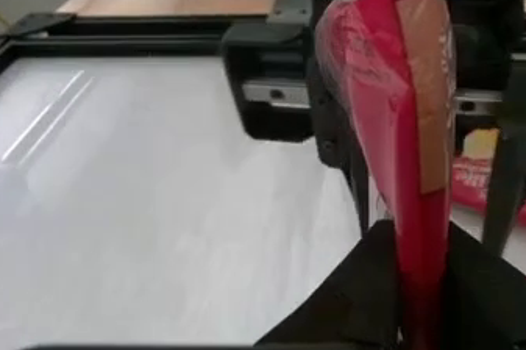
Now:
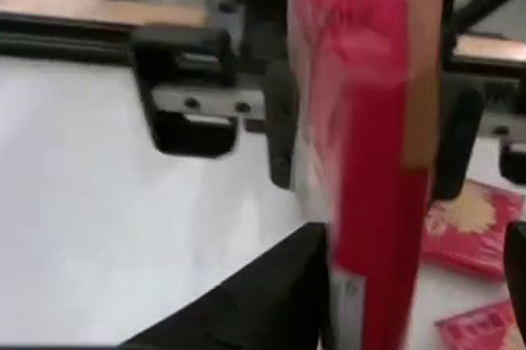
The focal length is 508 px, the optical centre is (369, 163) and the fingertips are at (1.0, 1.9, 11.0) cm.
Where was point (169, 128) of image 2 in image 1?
[257, 115]
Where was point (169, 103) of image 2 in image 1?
[257, 95]
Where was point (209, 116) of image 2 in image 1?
[293, 103]
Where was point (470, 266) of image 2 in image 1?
out of view
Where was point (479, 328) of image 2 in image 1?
out of view
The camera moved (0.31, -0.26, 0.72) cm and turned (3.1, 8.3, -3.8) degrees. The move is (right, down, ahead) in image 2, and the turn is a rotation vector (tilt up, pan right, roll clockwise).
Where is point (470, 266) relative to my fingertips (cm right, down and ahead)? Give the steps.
Same point in image 1: out of view, so can't triangulate
Estimated depth ≈ 35.4 cm
Right of the camera = (x - centre x) · depth / focal length = (470 - 369) · 35.4 / 508 = 7.0 cm
Down from the camera = (y - centre y) · depth / focal length = (266 - 163) · 35.4 / 508 = 7.2 cm
From the fingertips = (right, down, depth) - fingertips = (7.0, 7.2, 35.4) - (1.0, 1.9, 11.0) = (6.0, 5.3, 24.4) cm
Would closing now pinch that exact spot? no
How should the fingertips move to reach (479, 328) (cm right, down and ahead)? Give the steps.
Same point in image 1: out of view, so can't triangulate
Estimated depth ≈ 30.7 cm
Right of the camera = (x - centre x) · depth / focal length = (479 - 369) · 30.7 / 508 = 6.6 cm
Down from the camera = (y - centre y) · depth / focal length = (328 - 163) · 30.7 / 508 = 10.0 cm
From the fingertips = (right, down, depth) - fingertips = (6.6, 10.0, 30.7) - (1.0, 1.9, 11.0) = (5.6, 8.1, 19.7) cm
Would closing now pinch that exact spot? no
